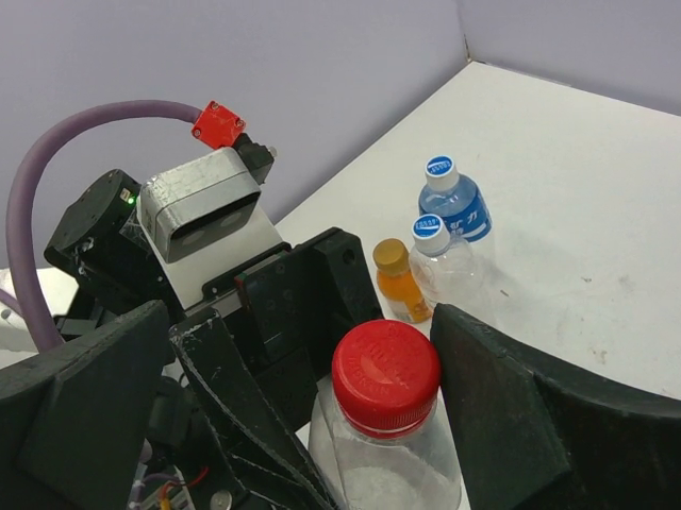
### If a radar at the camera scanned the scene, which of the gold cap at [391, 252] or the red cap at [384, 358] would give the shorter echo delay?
the red cap

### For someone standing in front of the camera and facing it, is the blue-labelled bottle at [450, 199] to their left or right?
left

